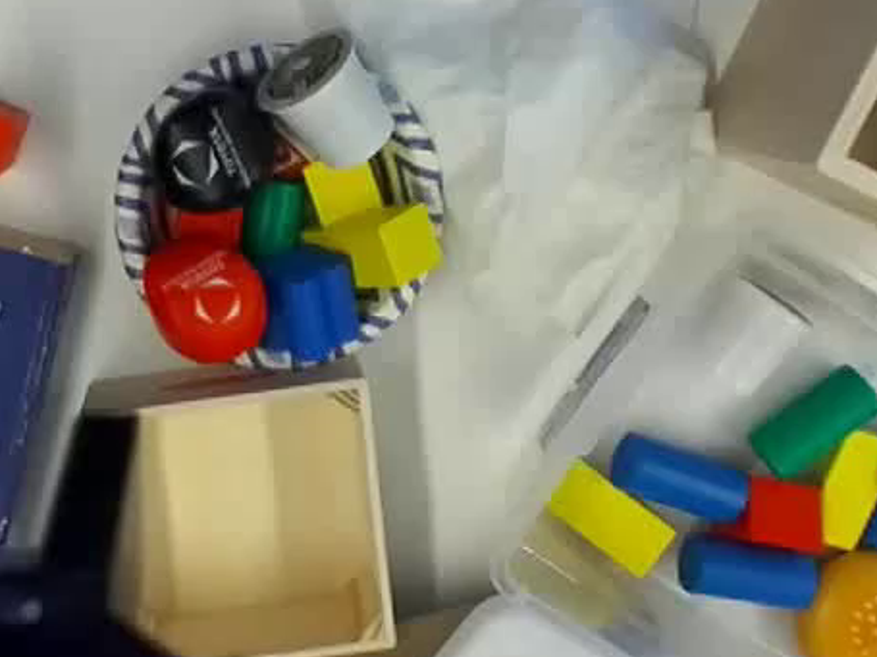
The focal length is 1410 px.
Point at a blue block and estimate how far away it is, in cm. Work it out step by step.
Pixel: (667, 476)
Edges: (612, 459), (746, 502)
Apparent size = sqrt((746 - 612)**2 + (502 - 459)**2) = 141 px
True size ~ 6.7 cm
Depth = focal length * true size / apparent size = 1410 * 6.7 / 141 = 67.0 cm
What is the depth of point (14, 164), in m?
0.666
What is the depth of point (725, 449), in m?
0.711
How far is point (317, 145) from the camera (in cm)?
61.4
